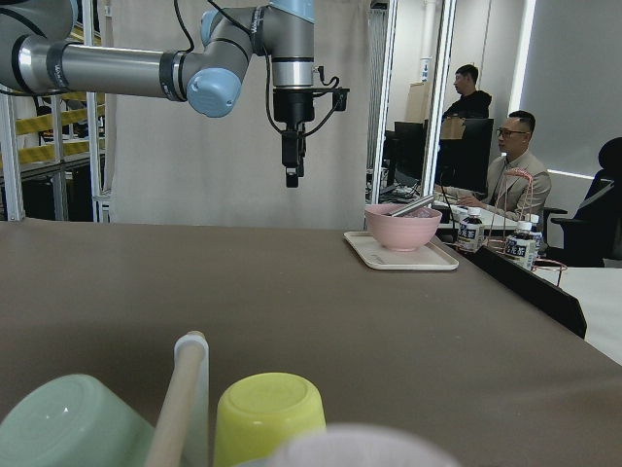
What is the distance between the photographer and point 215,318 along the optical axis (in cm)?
71.1

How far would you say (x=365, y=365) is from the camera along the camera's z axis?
0.595 m

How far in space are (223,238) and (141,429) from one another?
947mm

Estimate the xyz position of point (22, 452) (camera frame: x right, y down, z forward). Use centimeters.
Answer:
(-13.2, 10.1, 20.4)

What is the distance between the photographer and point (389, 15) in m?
1.896

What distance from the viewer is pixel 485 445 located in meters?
0.455

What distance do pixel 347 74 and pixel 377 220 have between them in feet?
3.178

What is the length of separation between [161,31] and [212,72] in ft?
4.413

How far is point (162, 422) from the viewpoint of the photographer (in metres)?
0.202

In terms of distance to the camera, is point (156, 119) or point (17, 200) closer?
point (17, 200)

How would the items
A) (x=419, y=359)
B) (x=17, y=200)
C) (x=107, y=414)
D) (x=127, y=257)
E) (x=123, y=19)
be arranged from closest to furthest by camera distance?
(x=107, y=414)
(x=419, y=359)
(x=127, y=257)
(x=17, y=200)
(x=123, y=19)

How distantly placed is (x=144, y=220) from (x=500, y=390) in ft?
5.296

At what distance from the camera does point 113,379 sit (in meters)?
0.533

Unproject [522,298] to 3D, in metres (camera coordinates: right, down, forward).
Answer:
(0.406, 0.128, 0.868)

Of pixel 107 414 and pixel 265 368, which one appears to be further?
pixel 265 368

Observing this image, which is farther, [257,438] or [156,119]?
[156,119]

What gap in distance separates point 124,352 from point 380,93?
63.12 inches

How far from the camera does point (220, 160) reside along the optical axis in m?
1.858

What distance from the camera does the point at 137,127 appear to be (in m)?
1.795

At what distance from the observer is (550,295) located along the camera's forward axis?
0.799 metres

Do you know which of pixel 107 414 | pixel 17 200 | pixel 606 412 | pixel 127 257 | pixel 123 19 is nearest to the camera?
pixel 107 414

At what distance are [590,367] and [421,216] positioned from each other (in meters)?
0.641

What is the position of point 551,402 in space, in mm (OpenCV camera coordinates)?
(285, 203, 534)
